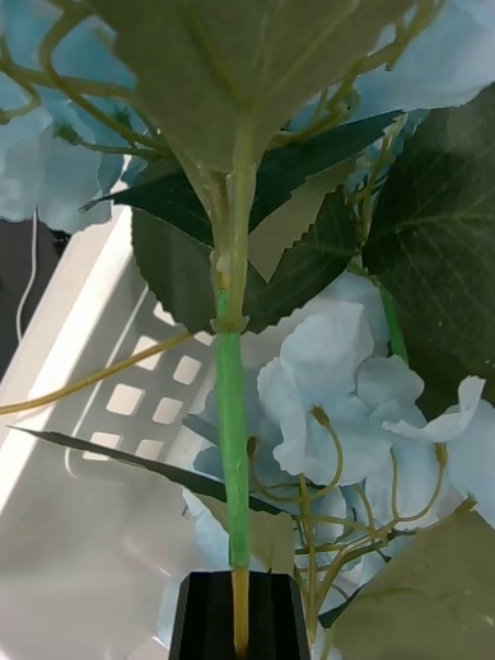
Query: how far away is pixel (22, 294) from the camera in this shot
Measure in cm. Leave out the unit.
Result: 135.5
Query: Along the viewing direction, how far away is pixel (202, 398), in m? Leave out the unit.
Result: 0.299
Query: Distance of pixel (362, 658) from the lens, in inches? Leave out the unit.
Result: 7.9
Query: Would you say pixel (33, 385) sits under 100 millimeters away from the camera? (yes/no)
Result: no
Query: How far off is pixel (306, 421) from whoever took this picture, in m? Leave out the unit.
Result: 0.166
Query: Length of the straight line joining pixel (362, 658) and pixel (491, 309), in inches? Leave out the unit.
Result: 6.0
